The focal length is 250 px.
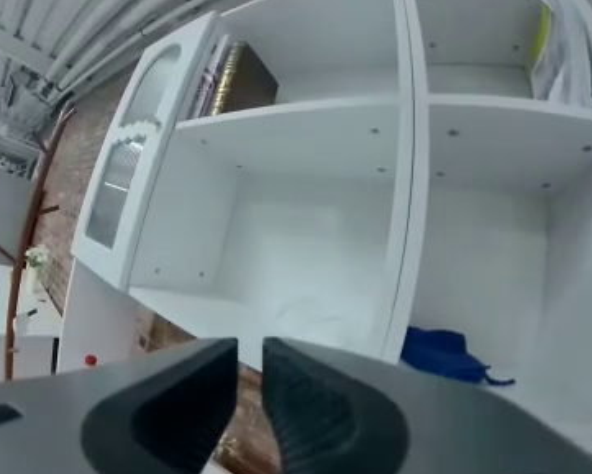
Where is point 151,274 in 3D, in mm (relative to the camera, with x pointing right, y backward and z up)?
(-269, -414, -76)

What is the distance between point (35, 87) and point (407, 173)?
3778 millimetres

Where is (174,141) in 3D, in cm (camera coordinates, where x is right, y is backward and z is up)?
(-22.6, -41.0, 18.2)

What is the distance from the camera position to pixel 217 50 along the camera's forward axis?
43.9 cm

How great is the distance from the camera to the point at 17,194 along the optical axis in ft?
4.41

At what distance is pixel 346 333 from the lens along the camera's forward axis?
1.499ft

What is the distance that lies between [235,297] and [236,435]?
15.07 inches

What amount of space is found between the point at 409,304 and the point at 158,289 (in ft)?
1.35

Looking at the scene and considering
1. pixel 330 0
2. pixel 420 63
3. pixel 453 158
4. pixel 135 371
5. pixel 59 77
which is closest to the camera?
pixel 135 371

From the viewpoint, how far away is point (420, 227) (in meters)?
0.23

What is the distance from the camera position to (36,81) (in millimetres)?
1755

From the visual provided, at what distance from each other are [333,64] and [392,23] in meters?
0.18

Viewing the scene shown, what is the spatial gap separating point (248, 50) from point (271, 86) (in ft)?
0.36

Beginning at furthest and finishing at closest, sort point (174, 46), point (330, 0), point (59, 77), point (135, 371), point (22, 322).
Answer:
point (59, 77) > point (22, 322) > point (174, 46) > point (330, 0) > point (135, 371)

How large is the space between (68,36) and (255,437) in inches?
131.29

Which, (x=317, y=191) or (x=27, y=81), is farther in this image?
(x=27, y=81)

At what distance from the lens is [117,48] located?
3.794ft

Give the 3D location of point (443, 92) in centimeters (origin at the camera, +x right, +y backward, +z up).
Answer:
(33.4, -46.8, 30.1)

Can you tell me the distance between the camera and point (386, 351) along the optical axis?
8.72 inches

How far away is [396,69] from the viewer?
1.651ft

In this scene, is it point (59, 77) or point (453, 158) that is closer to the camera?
point (453, 158)

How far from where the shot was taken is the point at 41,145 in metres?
0.51

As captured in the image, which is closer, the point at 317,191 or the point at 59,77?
the point at 317,191
